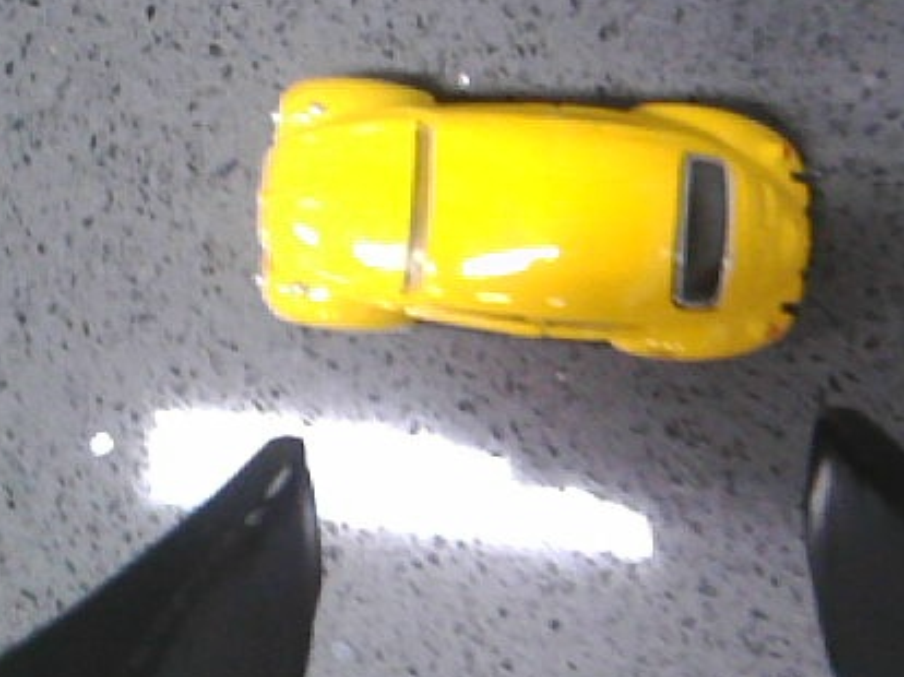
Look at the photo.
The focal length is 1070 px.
In the pointing direction, the distance still to close between the jaws and the yellow beetle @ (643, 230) is 7.2 cm.
The yellow beetle is positioned to the gripper's right.
